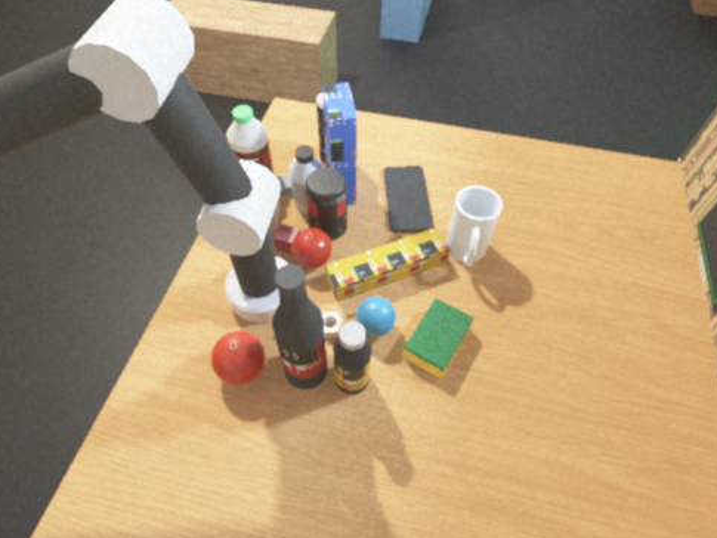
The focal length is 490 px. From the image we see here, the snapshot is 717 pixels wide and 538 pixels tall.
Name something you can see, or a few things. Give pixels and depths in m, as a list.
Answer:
- jar [327, 201]: 0.737 m
- phone [407, 198]: 0.860 m
- box [340, 133]: 0.728 m
- sponge [438, 337]: 0.682 m

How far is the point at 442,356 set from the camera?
66.6cm

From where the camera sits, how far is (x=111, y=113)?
44.4 cm

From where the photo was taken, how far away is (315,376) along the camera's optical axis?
2.112ft

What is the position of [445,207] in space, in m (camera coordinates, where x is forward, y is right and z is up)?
(0.860, 0.151, 0.107)

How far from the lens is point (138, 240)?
66.55 inches

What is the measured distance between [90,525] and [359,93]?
1951 millimetres

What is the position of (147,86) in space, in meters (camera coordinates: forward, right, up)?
(0.412, -0.180, 0.155)

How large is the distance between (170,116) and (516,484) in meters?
0.566

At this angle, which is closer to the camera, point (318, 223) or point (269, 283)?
point (269, 283)

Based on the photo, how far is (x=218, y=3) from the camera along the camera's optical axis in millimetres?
1995

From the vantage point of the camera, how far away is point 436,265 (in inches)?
30.88

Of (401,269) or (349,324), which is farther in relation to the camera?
(401,269)

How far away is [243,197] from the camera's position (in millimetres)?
554

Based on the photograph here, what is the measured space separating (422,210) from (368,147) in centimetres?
19.0

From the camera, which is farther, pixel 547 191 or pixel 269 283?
pixel 547 191

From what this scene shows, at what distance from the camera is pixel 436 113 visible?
2.100 metres

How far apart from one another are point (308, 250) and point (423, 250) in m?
0.176
